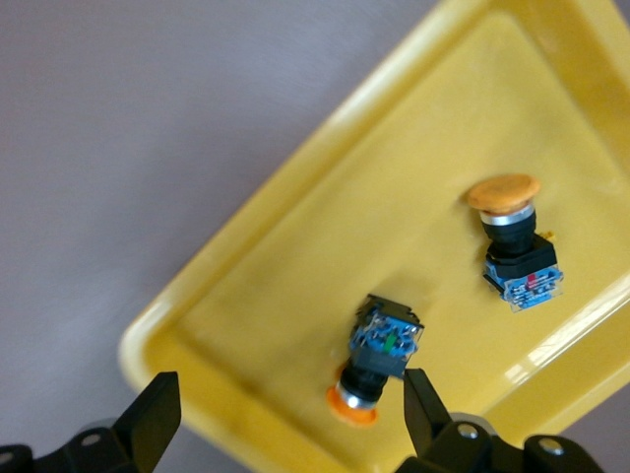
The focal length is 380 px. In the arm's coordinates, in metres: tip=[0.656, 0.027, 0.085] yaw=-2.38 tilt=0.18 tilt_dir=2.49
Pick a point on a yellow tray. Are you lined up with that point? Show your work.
Yellow tray: pixel (502, 86)
Going straight down, the gripper lands at: (295, 288)
Error right in the image ≈ 0.122 m
Error up in the image ≈ 0.124 m
Image right, in the arm's axes = (cos(yaw), sin(yaw)) = (cos(-2.38), sin(-2.38)) = (-0.724, -0.690)
Image up, in the arm's axes = (-sin(yaw), cos(yaw)) = (0.690, -0.724)
Move = error right × image right + error up × image up = 0.122 × (-0.724, -0.690) + 0.124 × (0.690, -0.724) = (-0.003, -0.174) m
Target = tip + move = (0.656, 0.027) + (-0.003, -0.174) = (0.653, -0.147) m
Distance to move = √((-0.003)² + (-0.174)²) = 0.174 m
Lined up (within 0.02 m)? 0.174 ≥ 0.02, so no
